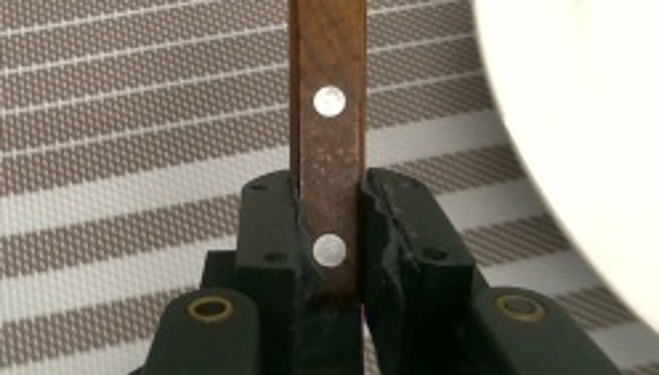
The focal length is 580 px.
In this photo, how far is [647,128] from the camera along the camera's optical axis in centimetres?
17.8

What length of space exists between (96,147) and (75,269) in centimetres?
3.5

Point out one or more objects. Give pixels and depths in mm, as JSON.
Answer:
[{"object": "striped placemat", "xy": [107, 94], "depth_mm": 164}, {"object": "wooden-handled knife", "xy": [328, 54], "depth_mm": 97}]

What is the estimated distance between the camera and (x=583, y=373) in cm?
6.3

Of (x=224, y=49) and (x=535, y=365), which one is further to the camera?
(x=224, y=49)

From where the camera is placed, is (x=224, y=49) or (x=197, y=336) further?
(x=224, y=49)

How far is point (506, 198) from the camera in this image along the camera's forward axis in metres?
0.172

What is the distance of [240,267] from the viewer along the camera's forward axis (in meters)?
0.073

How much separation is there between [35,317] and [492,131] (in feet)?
0.457

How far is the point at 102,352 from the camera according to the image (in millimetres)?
143

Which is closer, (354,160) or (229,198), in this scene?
(354,160)

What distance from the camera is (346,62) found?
97mm

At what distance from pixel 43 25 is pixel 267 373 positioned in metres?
0.142

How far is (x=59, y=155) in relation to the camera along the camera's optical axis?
15.7 centimetres

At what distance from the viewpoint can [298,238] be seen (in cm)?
8.5

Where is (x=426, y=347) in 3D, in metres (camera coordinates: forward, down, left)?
(0.078, 0.021, -0.013)

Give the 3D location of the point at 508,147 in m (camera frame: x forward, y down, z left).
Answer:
(0.177, -0.012, -0.052)
